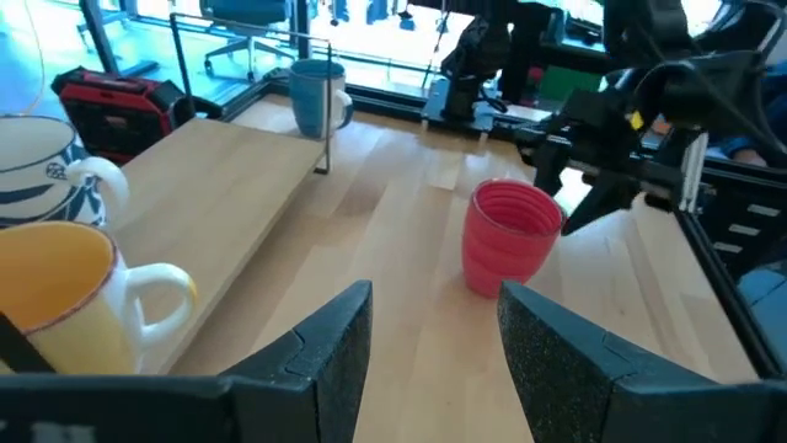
Prompt: how far in front of the tool tip is the red mug at pixel (514, 214), along the approach
Response: 30.6 cm

Prompt: What depth would a depth sensor at the camera report for the glossy blue floral mug at pixel (51, 172)?
Response: 27.5 cm

Prompt: Which way is the red mug at pixel (514, 214), left or right of the gripper jaws?
Response: right

Prompt: What side-to-side motion aligns the claw with the glossy blue floral mug at pixel (51, 172)?
Response: left: 25.2 cm

